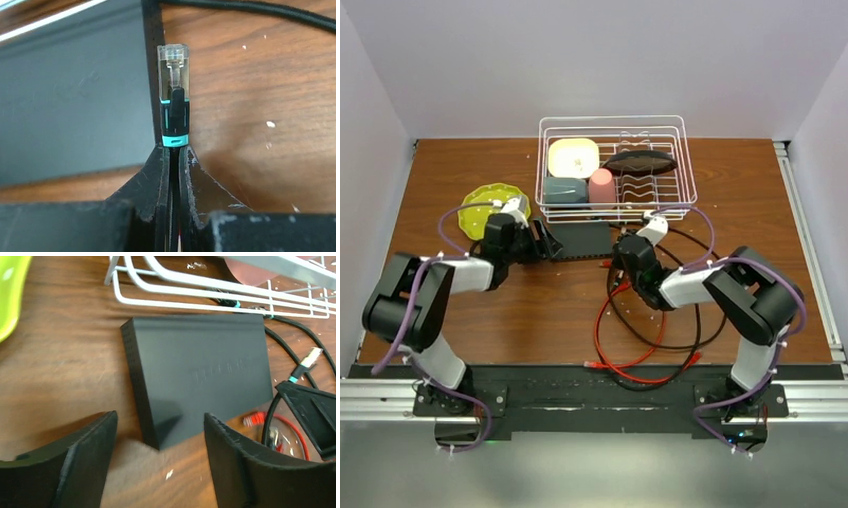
Question: What's the range from the camera to the point at (107, 111)?
A. 4.3cm B. 17.2cm C. 8.6cm
Answer: B.

Question: Camera distance of the point at (222, 175)?
A. 16.3cm B. 7.9cm C. 5.5cm D. 11.3cm
Answer: A.

Question: What's the distance to the point at (143, 24) from the camera position?
A. 16.7cm B. 7.7cm
Answer: A.

Question: am i right that the point at (311, 63) is further from camera than the point at (48, 27)
A. No B. Yes
Answer: A.

Question: What's the distance from my viewpoint to the point at (61, 143)?
A. 32.9cm B. 18.5cm
Answer: B.

